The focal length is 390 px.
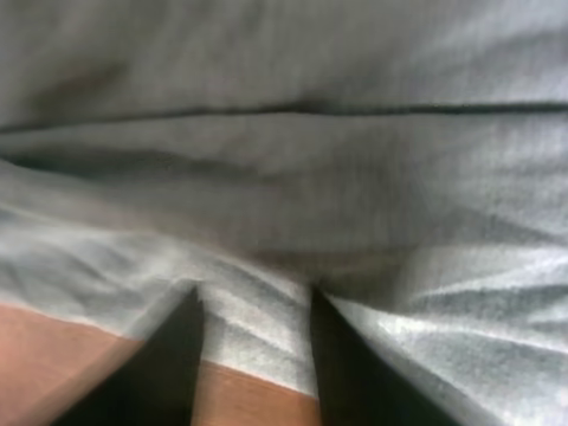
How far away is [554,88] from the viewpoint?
7.7 centimetres

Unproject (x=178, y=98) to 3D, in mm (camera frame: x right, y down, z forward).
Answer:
(-29, -31, 101)

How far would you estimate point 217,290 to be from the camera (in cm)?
11.9

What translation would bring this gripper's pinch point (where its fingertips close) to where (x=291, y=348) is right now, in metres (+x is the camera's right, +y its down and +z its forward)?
(0.010, 0.007, 0.024)

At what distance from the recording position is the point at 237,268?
4.47 inches

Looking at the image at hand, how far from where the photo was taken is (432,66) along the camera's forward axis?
3.22 inches

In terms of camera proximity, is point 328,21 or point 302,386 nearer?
point 328,21

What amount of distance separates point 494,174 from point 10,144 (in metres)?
0.147

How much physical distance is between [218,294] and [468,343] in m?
0.070

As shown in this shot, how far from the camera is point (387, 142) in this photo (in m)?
0.090

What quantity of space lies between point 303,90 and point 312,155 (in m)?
0.016

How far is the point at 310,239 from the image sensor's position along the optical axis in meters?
0.104

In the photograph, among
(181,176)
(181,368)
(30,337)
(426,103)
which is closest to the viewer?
(181,368)

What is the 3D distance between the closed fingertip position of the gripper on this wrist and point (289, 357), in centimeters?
2.9

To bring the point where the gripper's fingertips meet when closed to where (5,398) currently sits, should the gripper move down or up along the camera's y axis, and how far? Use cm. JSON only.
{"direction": "down", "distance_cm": 7.0}

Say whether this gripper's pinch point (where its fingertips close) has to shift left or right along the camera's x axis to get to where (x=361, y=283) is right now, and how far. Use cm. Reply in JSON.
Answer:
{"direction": "right", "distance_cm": 2.8}

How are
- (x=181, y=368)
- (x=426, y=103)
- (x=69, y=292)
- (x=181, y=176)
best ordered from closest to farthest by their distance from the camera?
(x=181, y=368), (x=426, y=103), (x=181, y=176), (x=69, y=292)

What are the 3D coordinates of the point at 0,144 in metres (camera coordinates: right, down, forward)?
(-0.101, -0.024, 0.128)

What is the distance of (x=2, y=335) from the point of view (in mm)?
181

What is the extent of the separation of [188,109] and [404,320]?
80mm

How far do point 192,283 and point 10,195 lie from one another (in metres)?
0.074

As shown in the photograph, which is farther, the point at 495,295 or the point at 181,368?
the point at 495,295

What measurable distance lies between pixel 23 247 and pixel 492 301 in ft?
0.517

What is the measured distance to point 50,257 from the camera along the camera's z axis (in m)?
0.139

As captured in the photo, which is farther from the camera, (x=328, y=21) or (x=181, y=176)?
(x=181, y=176)

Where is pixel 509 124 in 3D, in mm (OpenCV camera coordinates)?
(46, -18, 81)

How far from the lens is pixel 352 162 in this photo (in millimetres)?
94
